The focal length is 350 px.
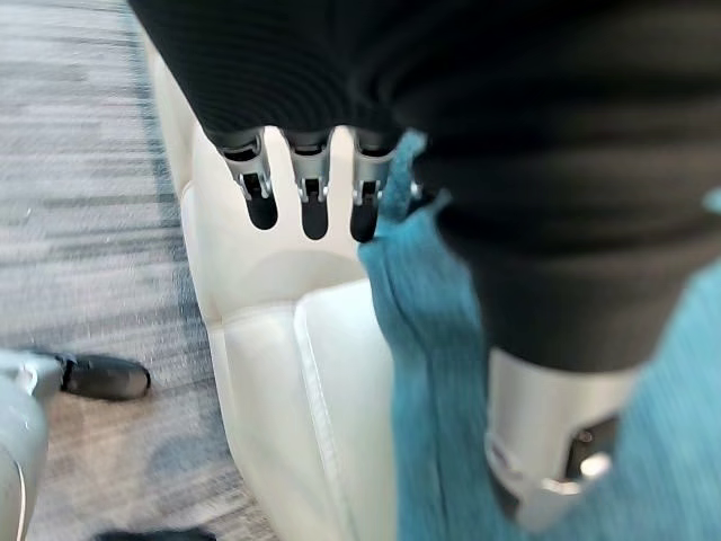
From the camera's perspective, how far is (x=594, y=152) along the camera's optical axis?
46 mm

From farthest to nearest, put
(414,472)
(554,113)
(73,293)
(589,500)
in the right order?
(73,293)
(414,472)
(589,500)
(554,113)

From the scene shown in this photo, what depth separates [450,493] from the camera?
0.122 metres

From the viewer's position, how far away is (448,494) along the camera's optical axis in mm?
122

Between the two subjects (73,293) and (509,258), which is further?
(73,293)

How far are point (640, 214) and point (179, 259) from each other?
673 millimetres

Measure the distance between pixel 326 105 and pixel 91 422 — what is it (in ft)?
2.063

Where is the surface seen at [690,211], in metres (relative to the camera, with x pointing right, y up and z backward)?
(0.044, 0.011, -0.049)

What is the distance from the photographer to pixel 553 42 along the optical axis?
4.3 cm

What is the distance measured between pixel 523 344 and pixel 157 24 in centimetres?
8.7

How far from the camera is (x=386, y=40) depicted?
0.172 feet

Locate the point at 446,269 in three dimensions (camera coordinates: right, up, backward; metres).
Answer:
(0.030, 0.008, -0.133)

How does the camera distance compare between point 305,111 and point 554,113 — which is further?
point 305,111

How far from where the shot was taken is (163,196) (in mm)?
632

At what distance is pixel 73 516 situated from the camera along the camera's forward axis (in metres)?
0.490

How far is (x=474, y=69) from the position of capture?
4.8 centimetres

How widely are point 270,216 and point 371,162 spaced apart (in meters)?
0.063

